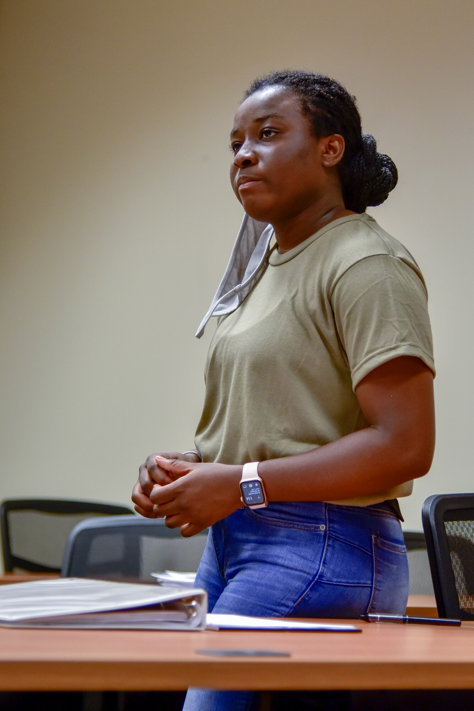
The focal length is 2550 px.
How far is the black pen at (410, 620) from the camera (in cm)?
338.3
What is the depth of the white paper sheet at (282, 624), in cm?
319.9
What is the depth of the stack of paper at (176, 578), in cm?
362.1
